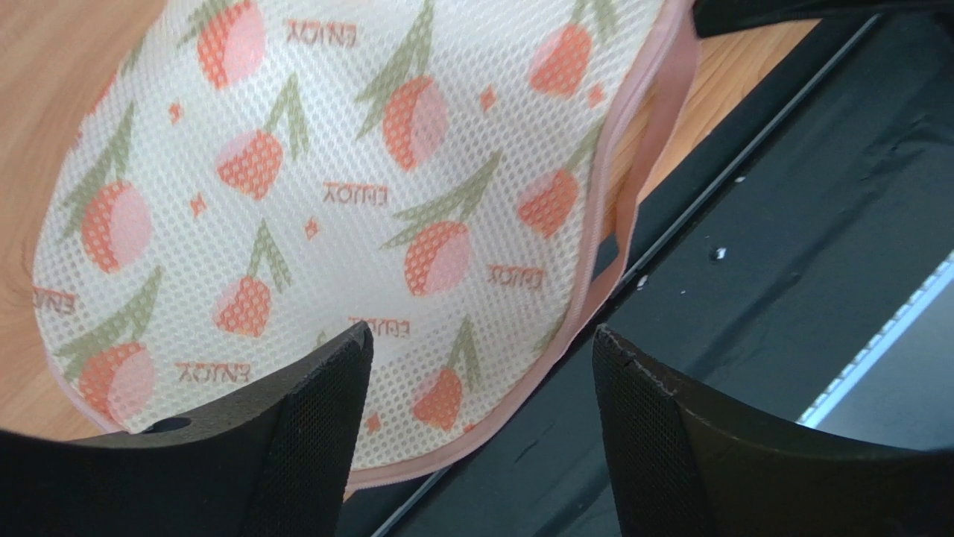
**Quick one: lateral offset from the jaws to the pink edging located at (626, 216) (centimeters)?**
Right by 6.9 centimeters.

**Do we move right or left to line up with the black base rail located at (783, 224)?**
Right.

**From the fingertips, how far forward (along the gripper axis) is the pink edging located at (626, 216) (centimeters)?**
Approximately 9.2 centimeters.

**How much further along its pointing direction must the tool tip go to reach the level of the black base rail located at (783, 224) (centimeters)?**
Approximately 9.7 centimeters.

